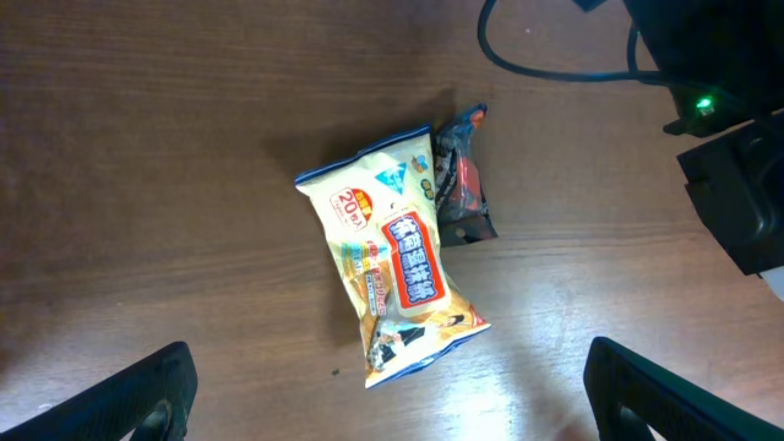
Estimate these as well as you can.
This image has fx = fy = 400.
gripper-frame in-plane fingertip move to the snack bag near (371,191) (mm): left: 19, down: 62
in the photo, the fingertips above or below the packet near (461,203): below
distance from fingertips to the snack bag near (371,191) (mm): 271
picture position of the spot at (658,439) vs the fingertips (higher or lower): lower
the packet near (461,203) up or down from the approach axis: down
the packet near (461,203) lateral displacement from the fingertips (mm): right: 64
